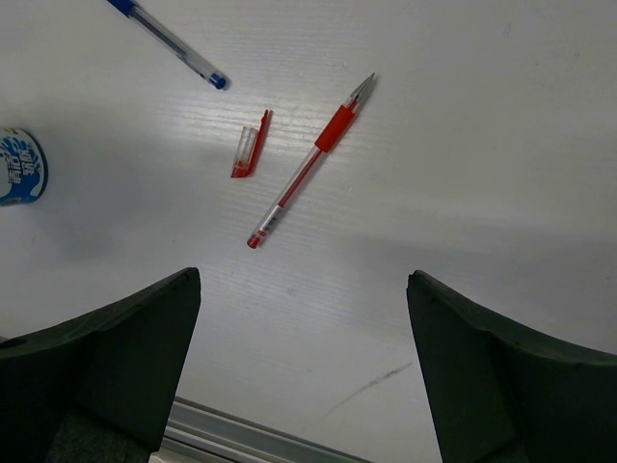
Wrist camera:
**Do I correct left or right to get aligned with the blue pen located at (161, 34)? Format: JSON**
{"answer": "left"}

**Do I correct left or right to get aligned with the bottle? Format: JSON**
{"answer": "left"}

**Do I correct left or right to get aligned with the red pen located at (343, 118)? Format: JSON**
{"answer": "right"}

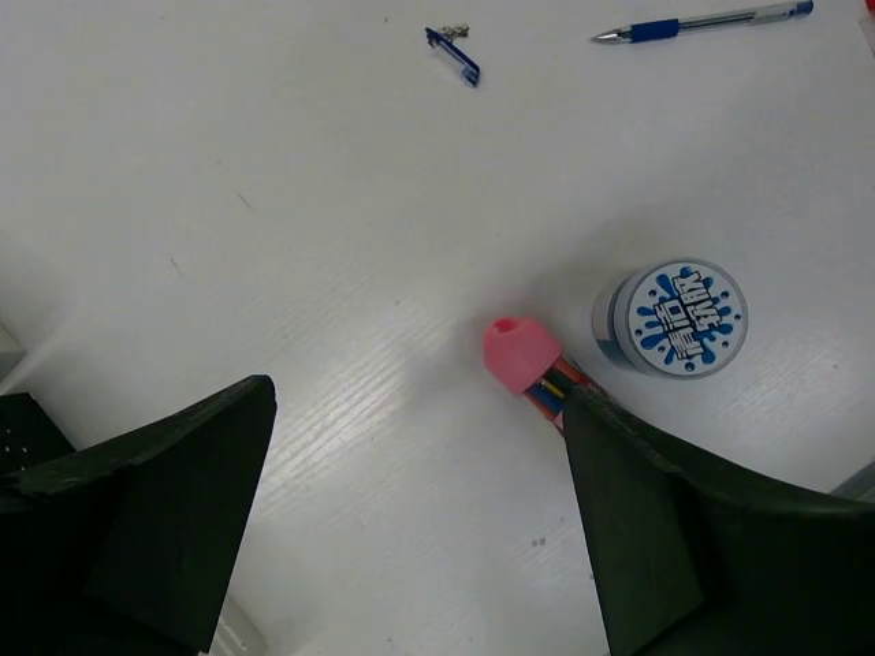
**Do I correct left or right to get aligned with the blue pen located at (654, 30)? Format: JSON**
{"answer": "right"}

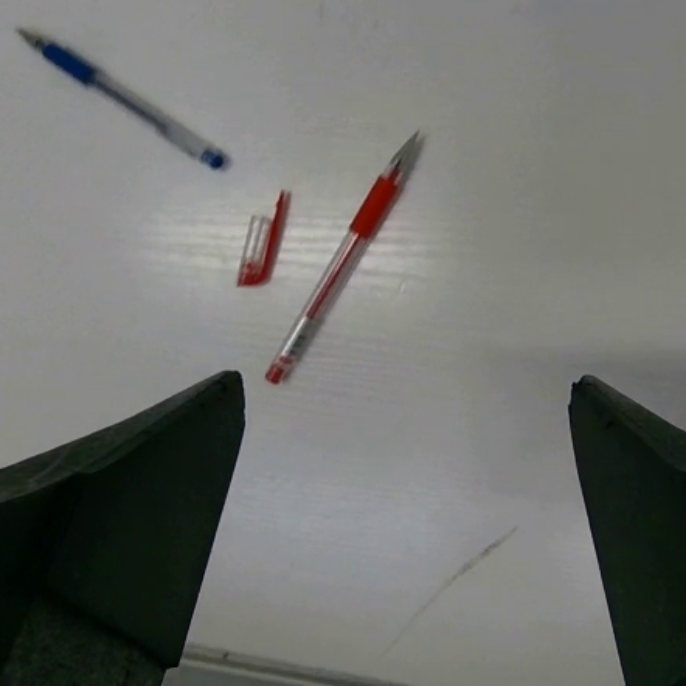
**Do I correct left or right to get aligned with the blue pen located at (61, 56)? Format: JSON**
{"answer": "left"}

